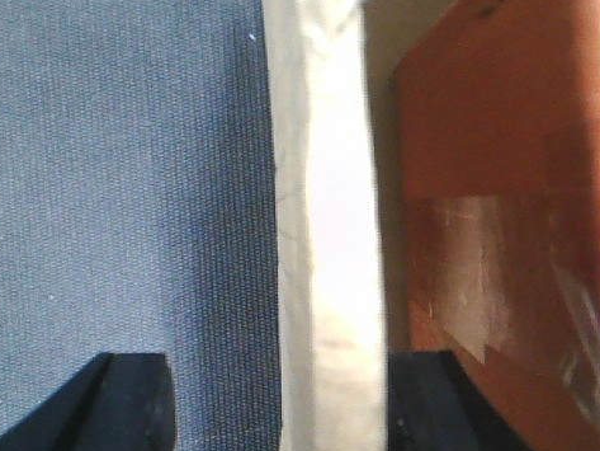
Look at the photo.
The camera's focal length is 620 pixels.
### The surface at (495, 413) is how far from the camera?
About 9.3 centimetres from the camera.

### At what distance from the camera does the surface at (13, 224) appear?
Depth: 25.9 centimetres.

### What is the distance between the camera and the surface at (208, 31)?
Close to 26.2 centimetres.

### Looking at this photo, is the surface at (113, 164) farther from the camera than the surface at (528, 158)?
yes

### What depth would a depth sensor at the camera report for the surface at (261, 421)?
Somewhere near 26.6 centimetres.

### depth of the surface at (65, 247)
It's roughly 26.0 centimetres from the lens.

